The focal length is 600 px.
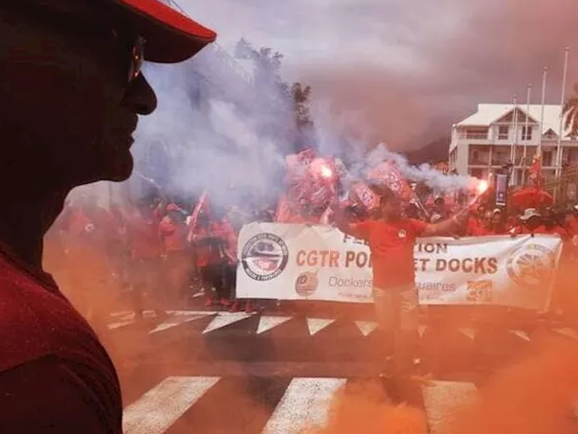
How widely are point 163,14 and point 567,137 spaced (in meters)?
65.5

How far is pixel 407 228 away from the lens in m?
6.66

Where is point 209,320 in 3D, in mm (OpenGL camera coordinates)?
(-1221, -1667, -9776)

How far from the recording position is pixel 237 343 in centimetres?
817

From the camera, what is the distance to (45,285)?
3.10 feet

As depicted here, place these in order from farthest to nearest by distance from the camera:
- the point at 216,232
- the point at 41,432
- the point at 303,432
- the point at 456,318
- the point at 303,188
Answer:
the point at 303,188, the point at 216,232, the point at 456,318, the point at 303,432, the point at 41,432

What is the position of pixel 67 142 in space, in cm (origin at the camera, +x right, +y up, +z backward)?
(-34, 12, -103)

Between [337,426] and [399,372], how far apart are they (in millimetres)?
1858

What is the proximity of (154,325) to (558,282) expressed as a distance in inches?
267

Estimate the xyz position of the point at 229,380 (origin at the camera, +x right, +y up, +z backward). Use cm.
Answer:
(-61, -176, -647)

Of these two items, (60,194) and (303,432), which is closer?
(60,194)

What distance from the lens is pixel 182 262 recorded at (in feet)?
38.2

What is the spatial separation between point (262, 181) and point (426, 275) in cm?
668

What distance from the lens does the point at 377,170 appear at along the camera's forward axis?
1604cm

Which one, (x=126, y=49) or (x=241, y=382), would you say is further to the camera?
(x=241, y=382)

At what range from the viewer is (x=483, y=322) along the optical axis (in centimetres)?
915

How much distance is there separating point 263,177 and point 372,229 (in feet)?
29.0

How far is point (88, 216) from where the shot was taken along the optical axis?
1139 cm

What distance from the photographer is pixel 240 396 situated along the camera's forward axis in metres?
5.95

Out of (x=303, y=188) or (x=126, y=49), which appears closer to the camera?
(x=126, y=49)

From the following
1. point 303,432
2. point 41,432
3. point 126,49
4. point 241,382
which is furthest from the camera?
point 241,382

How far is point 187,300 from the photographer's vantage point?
1156cm

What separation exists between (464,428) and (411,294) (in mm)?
2182
